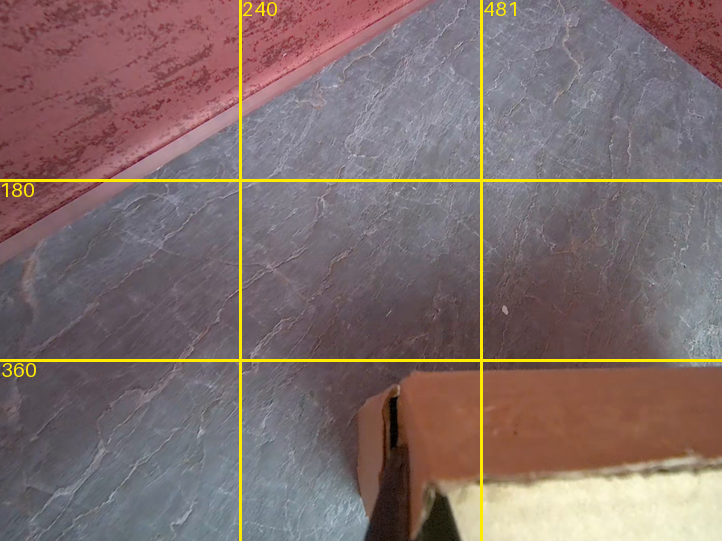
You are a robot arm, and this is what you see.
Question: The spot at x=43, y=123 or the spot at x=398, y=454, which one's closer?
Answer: The spot at x=398, y=454

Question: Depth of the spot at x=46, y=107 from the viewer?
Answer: 25.9 cm

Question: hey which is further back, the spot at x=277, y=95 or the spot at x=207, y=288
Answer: The spot at x=277, y=95

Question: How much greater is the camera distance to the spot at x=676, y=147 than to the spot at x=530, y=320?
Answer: 7.6 cm

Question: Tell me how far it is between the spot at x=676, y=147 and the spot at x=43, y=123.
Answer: 58.1 cm

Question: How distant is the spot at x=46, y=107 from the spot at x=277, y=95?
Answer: 16.3 cm

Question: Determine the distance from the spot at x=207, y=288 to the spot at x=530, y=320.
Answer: 25.5 cm

